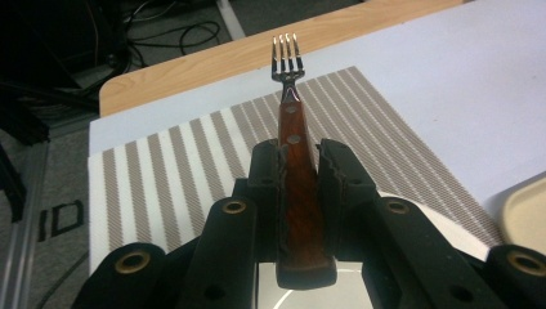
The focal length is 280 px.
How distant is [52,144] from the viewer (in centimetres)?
110.2

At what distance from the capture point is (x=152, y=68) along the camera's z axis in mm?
380

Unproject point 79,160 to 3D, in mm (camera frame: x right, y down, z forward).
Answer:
(-735, 21, 1052)

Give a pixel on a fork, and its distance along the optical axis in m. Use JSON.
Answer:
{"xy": [291, 129], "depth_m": 0.149}

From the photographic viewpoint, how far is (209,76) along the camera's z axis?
360mm

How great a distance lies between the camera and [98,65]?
1329 millimetres

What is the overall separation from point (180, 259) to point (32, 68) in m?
1.269

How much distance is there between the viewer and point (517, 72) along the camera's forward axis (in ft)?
0.970

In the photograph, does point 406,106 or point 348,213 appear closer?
point 348,213

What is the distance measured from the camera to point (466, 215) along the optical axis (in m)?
0.217

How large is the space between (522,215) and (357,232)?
21.1cm

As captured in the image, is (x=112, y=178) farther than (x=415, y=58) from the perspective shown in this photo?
No

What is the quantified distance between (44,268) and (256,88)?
0.961m

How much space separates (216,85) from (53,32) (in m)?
1.141

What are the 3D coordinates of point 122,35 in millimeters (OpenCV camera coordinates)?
(-722, -575, 1335)

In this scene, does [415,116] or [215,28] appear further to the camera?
[215,28]

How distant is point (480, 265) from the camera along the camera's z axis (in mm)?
63

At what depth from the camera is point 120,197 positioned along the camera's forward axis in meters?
0.250
